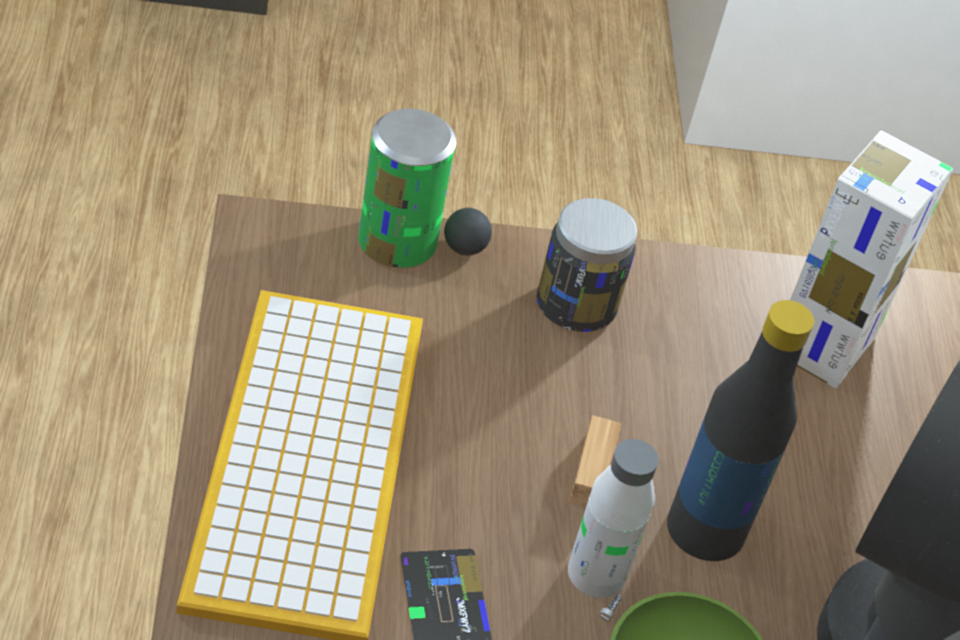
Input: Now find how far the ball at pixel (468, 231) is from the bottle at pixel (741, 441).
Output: 1.1 feet
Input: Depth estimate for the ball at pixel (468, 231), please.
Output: 4.7 feet
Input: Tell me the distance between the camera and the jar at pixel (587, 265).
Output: 4.5 feet
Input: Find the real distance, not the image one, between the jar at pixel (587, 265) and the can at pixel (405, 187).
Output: 0.5 feet
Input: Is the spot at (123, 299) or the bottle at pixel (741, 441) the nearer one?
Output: the bottle at pixel (741, 441)
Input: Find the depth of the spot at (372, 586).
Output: 4.0 feet
